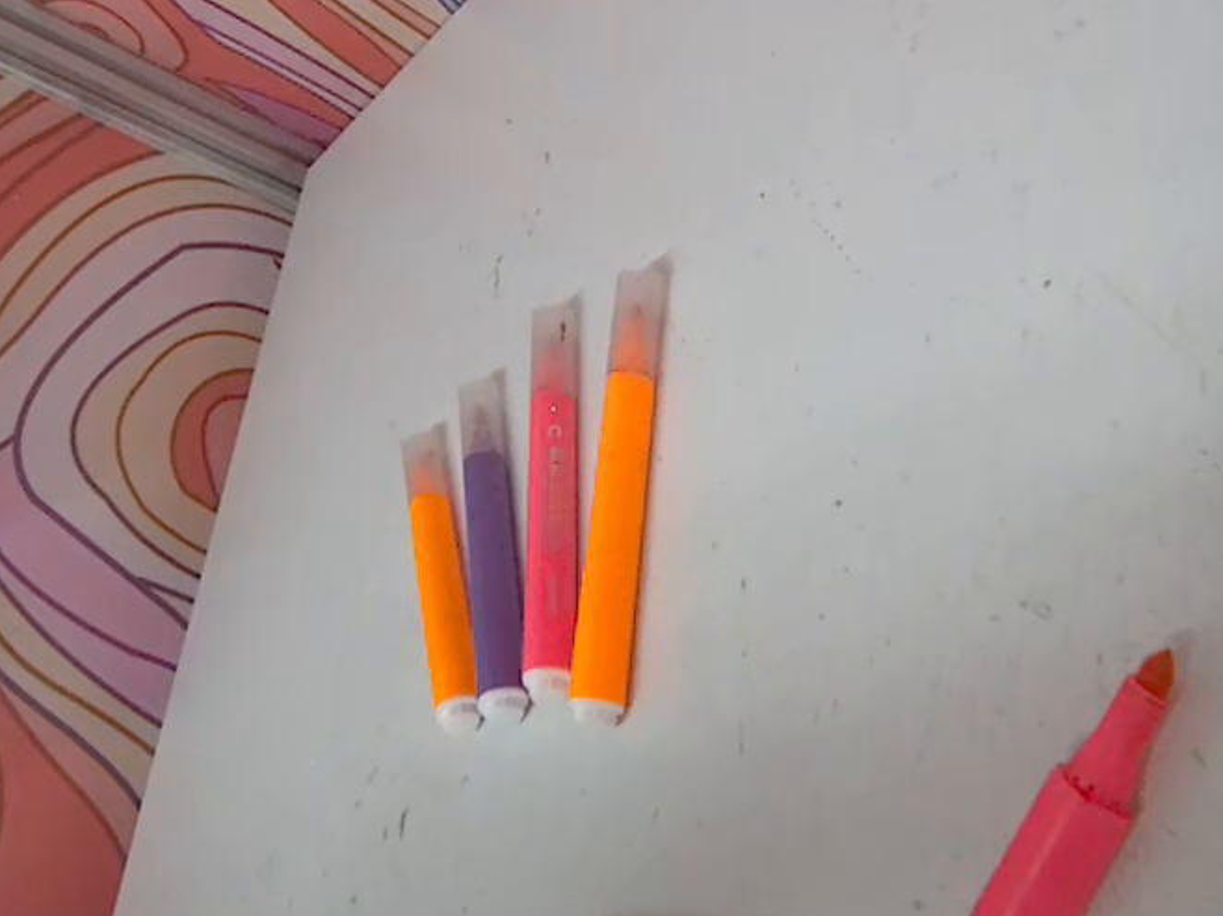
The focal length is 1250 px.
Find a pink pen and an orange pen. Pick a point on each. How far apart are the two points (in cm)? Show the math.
Pink pen: at (560, 316), depth ~ 44.3 cm
Orange pen: at (621, 478), depth ~ 37.0 cm
Difference across the image ~ 5.0 cm
Depth difference = 44.3 - 37.0 = 7.3 cm
Distance = sqrt(difference across the image**2 + depth difference**2) = sqrt(5.0**2 + 7.3**2) = 8.8 cm
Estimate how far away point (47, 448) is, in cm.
73.9
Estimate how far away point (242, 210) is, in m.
0.86
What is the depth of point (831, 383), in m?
0.32
